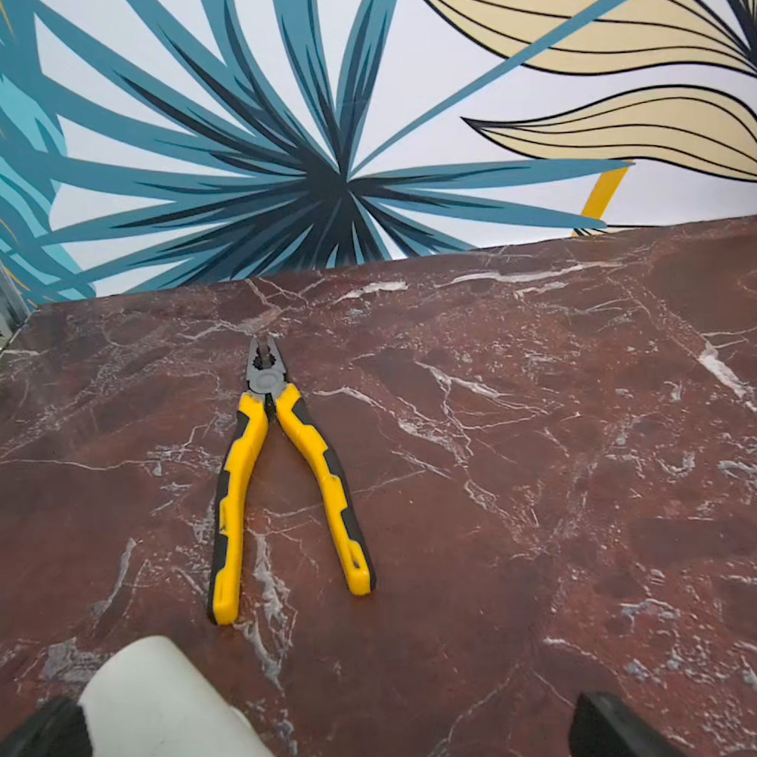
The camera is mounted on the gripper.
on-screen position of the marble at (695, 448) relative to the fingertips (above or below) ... Above.
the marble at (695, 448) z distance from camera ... 25cm.
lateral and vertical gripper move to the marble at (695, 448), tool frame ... Right 18cm, then down 3cm.
